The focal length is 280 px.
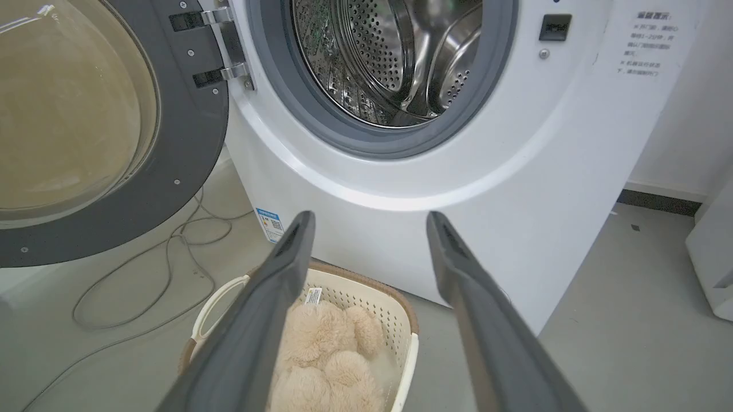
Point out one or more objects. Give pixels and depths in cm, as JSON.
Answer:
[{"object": "uncovered steel drum", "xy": [390, 51], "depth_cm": 68.2}, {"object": "door", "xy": [188, 126], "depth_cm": 41.0}]

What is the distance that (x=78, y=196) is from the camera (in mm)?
346

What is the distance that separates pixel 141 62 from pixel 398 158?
35.2 centimetres

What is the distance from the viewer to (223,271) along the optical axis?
69.6 centimetres

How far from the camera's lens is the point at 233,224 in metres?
0.845

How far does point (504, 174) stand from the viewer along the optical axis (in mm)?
329

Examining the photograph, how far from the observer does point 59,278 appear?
0.727 m

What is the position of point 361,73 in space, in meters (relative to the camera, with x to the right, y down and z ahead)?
(-0.010, -0.342, 0.741)

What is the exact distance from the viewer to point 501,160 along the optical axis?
1.090ft

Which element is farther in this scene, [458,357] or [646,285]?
[646,285]

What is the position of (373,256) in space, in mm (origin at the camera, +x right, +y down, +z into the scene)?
(15, 100, 535)

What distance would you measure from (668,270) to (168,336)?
1058 mm

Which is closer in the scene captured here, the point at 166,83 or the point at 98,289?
the point at 166,83

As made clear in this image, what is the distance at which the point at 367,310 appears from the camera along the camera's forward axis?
18.47 inches

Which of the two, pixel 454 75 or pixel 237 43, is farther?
pixel 454 75

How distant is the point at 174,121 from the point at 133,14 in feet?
0.432

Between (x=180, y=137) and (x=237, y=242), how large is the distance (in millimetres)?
427

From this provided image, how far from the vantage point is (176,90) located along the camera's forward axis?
0.381m
